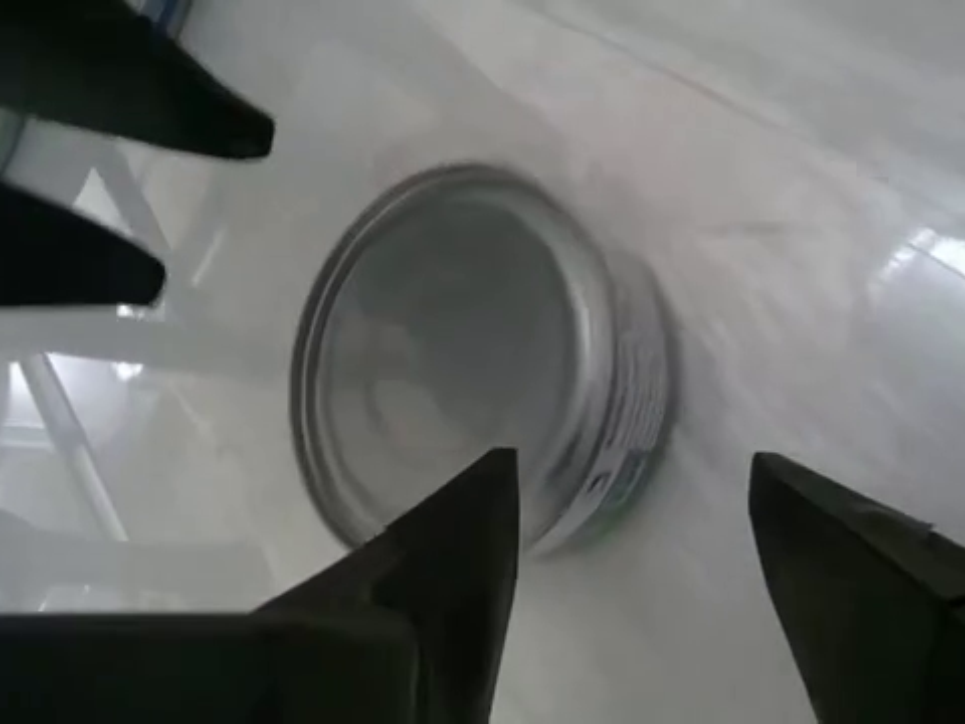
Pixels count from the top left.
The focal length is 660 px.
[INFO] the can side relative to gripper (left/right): Left.
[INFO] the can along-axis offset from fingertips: 3cm.
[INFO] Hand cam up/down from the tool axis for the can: Up.
